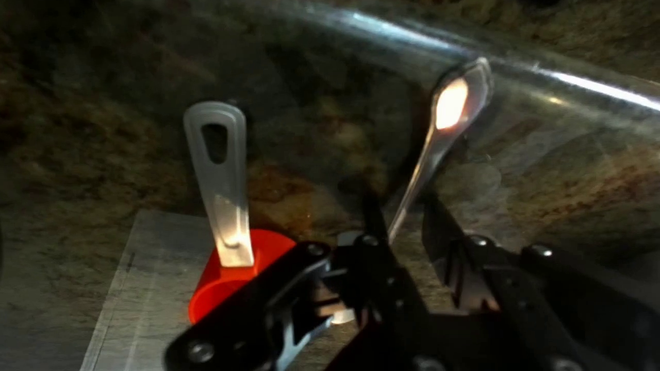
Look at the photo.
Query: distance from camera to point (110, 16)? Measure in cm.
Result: 10.3 centimeters.
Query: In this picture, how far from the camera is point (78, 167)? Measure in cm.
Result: 14.7 centimeters.
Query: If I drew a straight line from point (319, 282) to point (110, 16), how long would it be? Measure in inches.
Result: 3.7 inches.
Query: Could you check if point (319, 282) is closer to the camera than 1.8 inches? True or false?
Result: False.
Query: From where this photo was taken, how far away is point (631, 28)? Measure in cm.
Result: 28.8 centimeters.
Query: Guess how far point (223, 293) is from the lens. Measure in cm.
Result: 16.3 centimeters.
